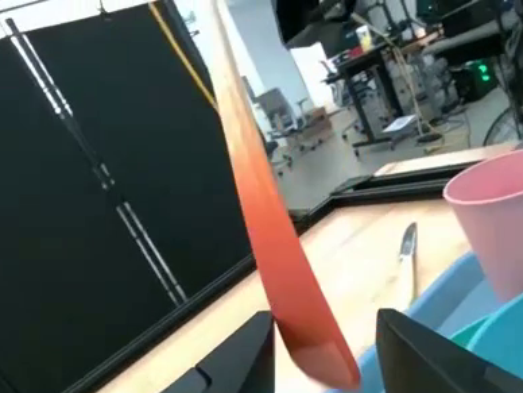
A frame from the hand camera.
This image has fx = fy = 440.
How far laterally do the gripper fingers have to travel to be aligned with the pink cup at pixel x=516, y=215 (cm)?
Best guess: 13.5 cm to the right.
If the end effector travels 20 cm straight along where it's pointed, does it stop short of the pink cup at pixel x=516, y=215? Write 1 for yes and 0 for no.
0
